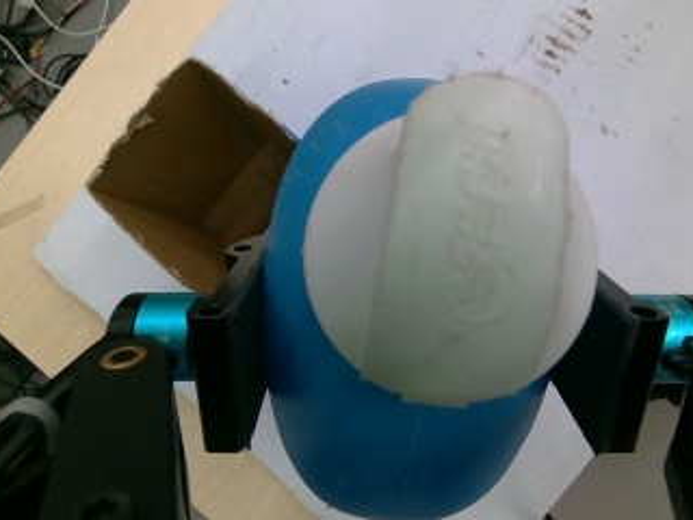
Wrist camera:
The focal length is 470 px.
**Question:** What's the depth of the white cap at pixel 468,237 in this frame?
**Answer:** 2.4 inches

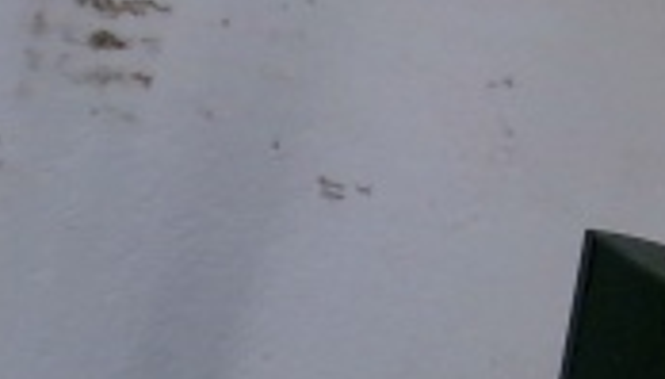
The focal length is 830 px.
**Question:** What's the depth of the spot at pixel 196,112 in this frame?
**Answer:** 9.8 inches

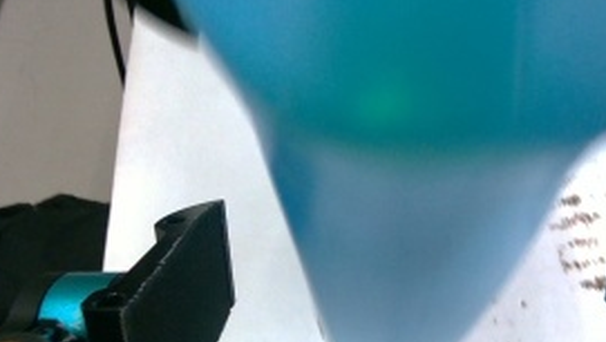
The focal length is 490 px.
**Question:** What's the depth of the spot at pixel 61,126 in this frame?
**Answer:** 43.5 inches

